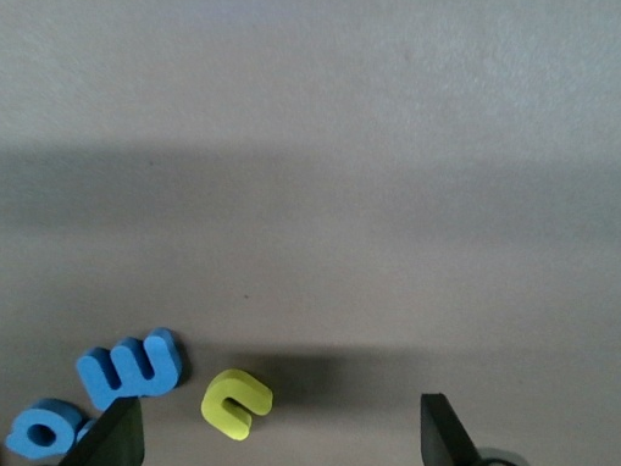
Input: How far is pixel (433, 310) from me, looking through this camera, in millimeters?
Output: 187 millimeters
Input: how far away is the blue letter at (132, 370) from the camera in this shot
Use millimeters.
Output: 181 millimeters
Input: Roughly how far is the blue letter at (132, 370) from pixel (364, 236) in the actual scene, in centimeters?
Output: 10.3 centimeters
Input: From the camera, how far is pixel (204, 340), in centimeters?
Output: 18.8 centimeters
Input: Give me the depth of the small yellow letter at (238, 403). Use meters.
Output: 0.194 meters
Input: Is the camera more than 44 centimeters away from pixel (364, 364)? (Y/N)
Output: N
